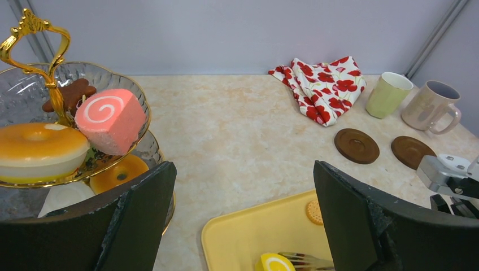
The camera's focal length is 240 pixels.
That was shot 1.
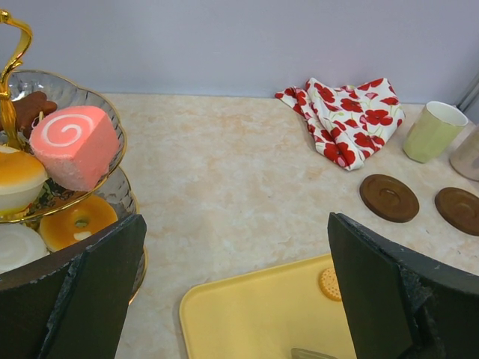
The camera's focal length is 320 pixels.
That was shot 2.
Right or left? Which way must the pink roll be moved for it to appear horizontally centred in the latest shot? Right
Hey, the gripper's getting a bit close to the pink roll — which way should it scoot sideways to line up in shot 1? Left
